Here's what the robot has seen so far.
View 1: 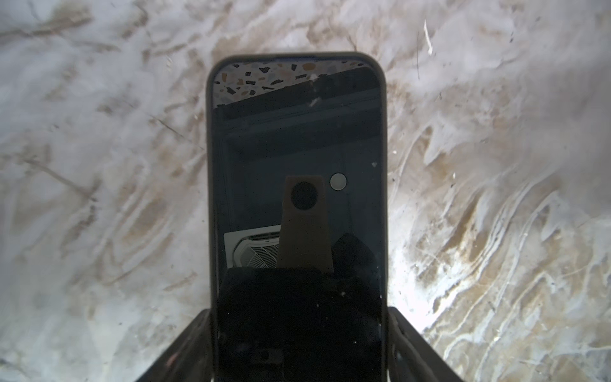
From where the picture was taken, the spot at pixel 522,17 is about 13.1 centimetres away.
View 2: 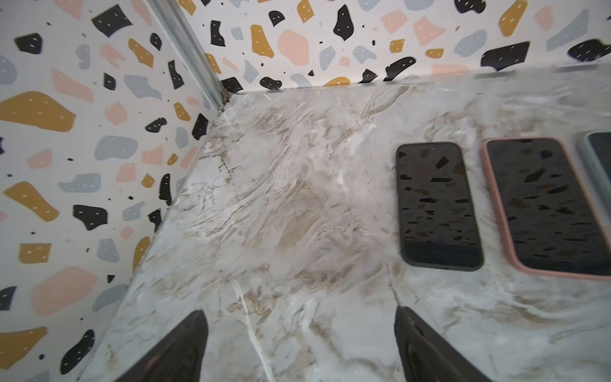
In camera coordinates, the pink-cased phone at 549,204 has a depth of 21.4 centimetres.
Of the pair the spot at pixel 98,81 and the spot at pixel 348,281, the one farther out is the spot at pixel 98,81.
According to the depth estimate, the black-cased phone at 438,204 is 24.5 centimetres from the camera.
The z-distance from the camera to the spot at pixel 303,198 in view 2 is 29.6 centimetres.
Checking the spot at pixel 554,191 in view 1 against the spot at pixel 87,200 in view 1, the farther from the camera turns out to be the spot at pixel 554,191 in view 1.
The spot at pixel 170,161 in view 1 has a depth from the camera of 11.3 centimetres.
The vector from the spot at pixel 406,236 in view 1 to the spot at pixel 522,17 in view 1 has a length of 14.3 centimetres.
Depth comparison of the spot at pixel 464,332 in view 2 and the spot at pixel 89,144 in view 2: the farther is the spot at pixel 89,144 in view 2.
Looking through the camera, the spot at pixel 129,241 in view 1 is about 11.3 centimetres away.
